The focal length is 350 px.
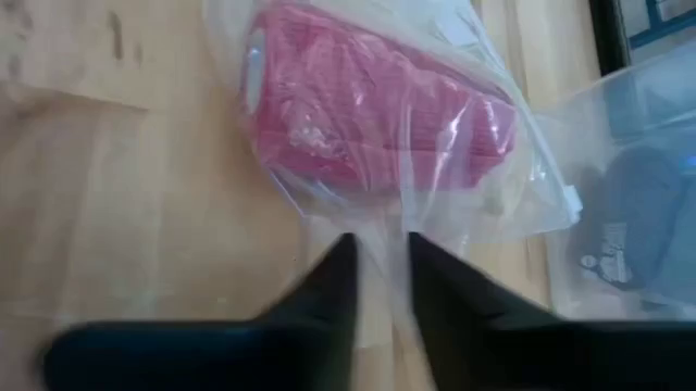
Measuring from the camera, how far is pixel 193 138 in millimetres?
115

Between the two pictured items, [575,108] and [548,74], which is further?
[548,74]

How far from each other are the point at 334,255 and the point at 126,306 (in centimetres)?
6.0

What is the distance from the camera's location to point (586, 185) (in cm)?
23.4

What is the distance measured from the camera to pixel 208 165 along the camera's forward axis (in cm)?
11.6

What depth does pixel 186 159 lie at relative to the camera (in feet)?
0.368

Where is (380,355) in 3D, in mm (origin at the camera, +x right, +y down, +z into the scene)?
(14, 65, 141)

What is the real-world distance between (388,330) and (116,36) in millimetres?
142

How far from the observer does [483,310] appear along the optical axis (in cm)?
6.2

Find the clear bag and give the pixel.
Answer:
(522,186)

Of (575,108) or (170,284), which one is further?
(575,108)

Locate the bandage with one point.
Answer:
[370,120]

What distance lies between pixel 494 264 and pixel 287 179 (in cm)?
13.1

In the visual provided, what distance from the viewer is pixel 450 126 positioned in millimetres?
120

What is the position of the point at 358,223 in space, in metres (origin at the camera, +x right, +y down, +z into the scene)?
(0.005, 0.011, 0.130)

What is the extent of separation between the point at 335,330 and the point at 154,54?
4.06 inches

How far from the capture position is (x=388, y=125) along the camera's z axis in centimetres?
11.0

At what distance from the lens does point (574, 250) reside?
0.735 feet

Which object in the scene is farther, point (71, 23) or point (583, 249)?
point (583, 249)
